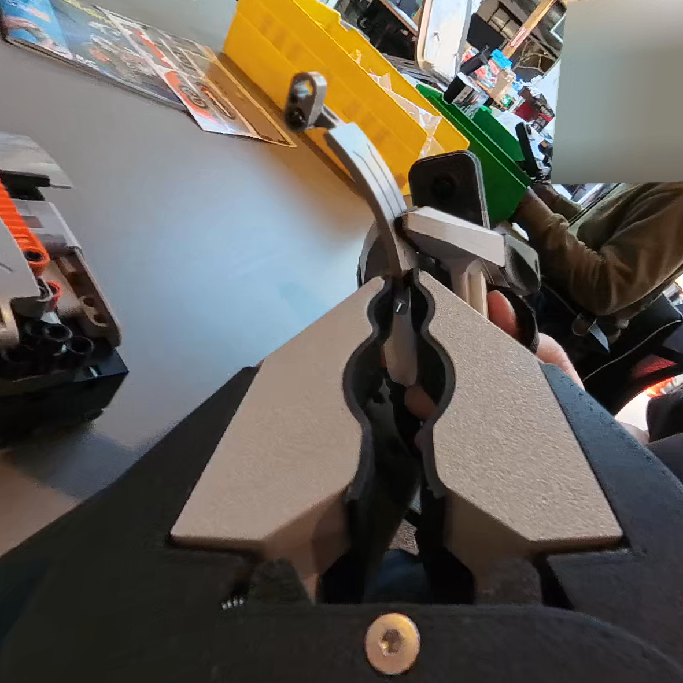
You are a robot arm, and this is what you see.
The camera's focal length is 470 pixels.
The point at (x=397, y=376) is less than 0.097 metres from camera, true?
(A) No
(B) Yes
A
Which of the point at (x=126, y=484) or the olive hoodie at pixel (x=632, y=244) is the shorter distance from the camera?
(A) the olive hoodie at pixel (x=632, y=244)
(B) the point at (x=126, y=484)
B
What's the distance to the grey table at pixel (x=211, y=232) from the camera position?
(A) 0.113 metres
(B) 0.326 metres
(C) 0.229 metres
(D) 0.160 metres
B
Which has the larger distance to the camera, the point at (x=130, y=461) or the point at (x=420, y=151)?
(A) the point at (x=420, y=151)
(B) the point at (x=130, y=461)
A
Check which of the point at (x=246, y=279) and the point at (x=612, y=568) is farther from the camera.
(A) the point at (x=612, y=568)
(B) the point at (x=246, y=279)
B
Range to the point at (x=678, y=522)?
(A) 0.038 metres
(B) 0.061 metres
B
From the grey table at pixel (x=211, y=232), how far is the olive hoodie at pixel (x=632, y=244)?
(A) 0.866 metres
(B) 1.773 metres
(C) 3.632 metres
A
